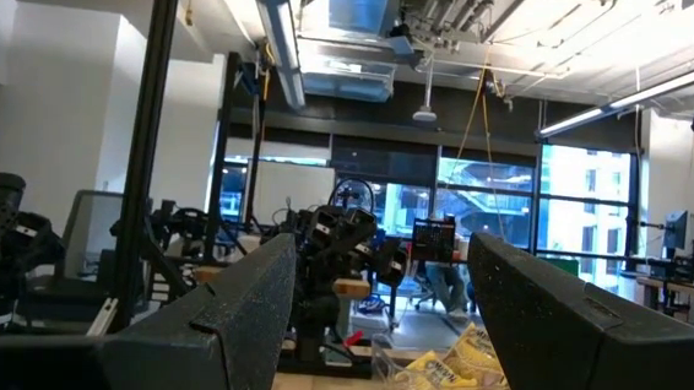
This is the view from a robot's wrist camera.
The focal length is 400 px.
Tell me which of the spot at pixel 356,155 and the spot at pixel 312,304 is more distant from the lens.
Answer: The spot at pixel 356,155
What depth would a depth sensor at the camera report for the spot at pixel 379,124?
Answer: 444 centimetres
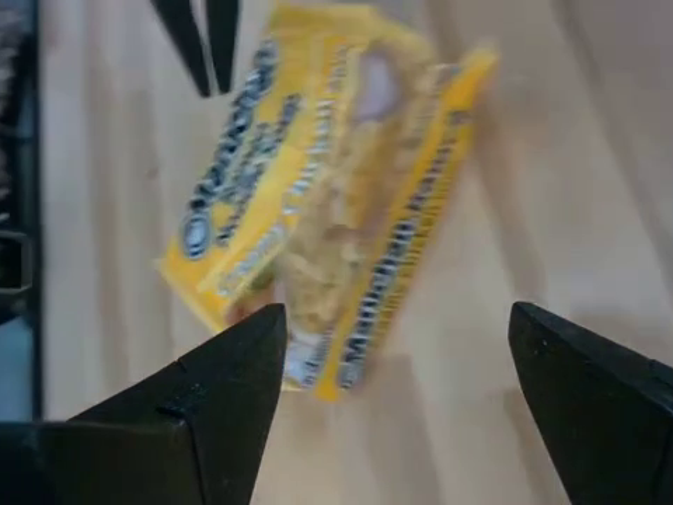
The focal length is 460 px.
Tell me which of the spot at pixel 359,410 and the spot at pixel 581,394 is more distant from the lens.
Answer: The spot at pixel 359,410
What depth would a depth sensor at the camera report for the spot at pixel 477,192?
Answer: 16 centimetres
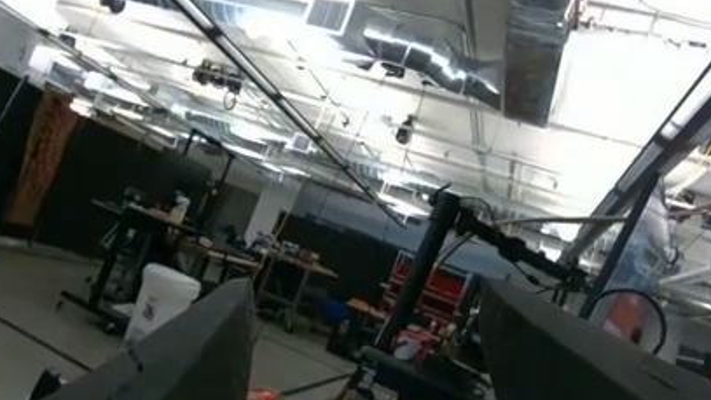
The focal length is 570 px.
Tell me which of the spot at pixel 697,213 and the spot at pixel 628,372 is more distant from the lens.
Answer: The spot at pixel 697,213
What depth would a depth sensor at the camera report for the spot at pixel 289,166?
Answer: 572 centimetres
